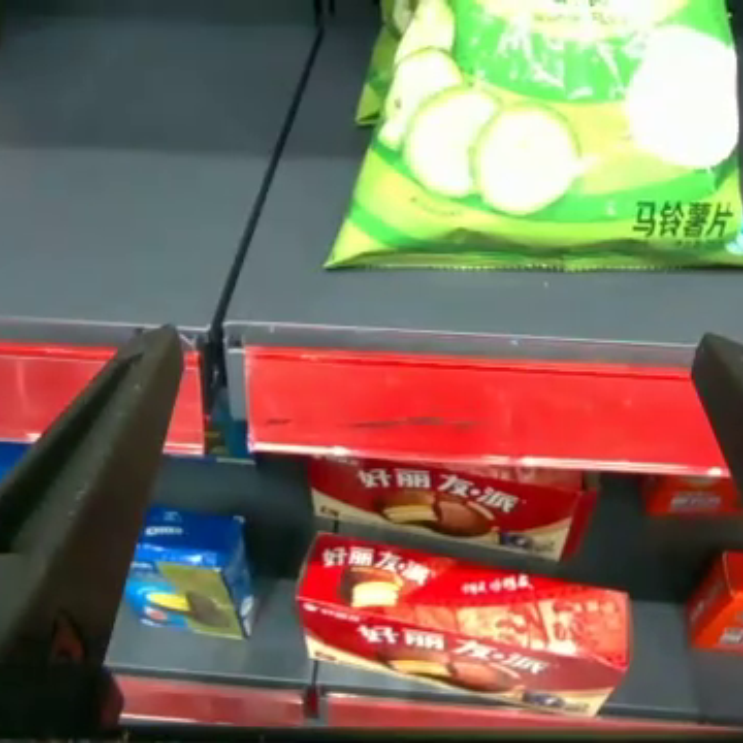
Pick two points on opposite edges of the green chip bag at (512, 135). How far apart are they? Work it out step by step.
Physical size ≈ 13.3 cm
Opposite edges: (374, 135), (737, 135)
Apparent size = 737 − 374 = 363 px
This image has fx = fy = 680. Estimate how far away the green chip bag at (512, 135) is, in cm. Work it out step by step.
Depth = focal length × physical size ÷ apparent size = 680 × 13.3 ÷ 363 = 24.9 cm
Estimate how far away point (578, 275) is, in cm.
27.4
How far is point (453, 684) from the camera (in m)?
0.543
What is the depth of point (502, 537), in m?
0.624
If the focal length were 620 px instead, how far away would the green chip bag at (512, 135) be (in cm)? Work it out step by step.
Depth = focal length × physical size ÷ apparent size = 620 × 13.3 ÷ 363 = 22.7 cm
